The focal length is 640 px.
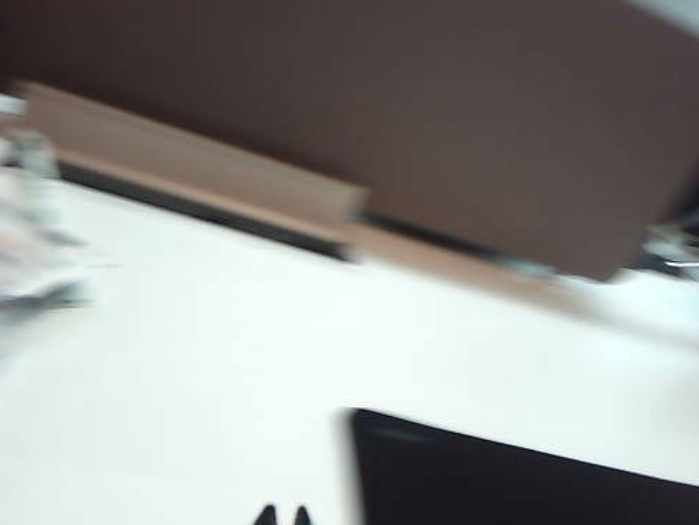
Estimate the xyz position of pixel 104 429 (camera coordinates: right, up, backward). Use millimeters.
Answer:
(-130, -88, -340)

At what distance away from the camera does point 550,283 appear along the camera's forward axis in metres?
0.877

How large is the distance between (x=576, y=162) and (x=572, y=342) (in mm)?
225

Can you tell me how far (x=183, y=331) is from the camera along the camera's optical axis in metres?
0.448

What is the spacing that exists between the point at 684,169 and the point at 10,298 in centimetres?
76.9

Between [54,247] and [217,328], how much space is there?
0.123 m

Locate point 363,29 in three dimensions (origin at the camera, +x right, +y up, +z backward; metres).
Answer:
(0.015, 0.242, -0.674)

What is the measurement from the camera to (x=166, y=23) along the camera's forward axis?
0.646 m

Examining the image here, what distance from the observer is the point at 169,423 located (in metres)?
0.362

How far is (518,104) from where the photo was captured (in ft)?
2.421

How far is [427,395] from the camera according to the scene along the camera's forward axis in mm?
494

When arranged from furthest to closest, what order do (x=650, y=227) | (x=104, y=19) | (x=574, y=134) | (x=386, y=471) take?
(x=650, y=227) > (x=574, y=134) > (x=104, y=19) > (x=386, y=471)

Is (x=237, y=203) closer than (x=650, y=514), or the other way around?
(x=650, y=514)

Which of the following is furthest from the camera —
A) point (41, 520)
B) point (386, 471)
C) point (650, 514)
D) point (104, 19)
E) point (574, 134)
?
point (574, 134)

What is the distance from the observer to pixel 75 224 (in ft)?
1.726

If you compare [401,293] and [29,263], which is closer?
[29,263]

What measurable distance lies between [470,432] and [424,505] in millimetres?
104

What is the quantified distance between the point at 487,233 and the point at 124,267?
18.66 inches

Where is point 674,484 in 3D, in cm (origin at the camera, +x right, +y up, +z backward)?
(26.0, -17.8, -51.7)

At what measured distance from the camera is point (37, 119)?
0.633 m

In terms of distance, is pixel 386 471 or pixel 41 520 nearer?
pixel 41 520

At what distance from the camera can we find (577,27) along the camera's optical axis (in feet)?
2.315

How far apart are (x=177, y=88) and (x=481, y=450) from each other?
1.548 ft
